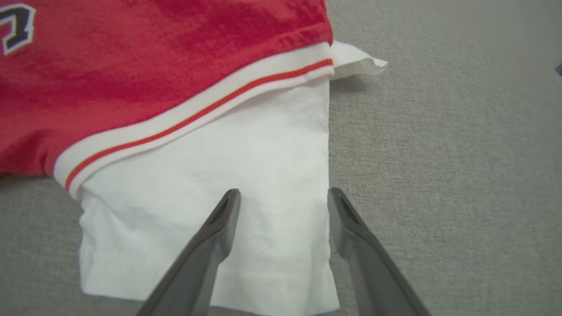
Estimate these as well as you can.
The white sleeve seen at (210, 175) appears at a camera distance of 4.4 in.
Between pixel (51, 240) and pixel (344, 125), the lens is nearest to pixel (51, 240).
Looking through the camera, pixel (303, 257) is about 3.9 in away.
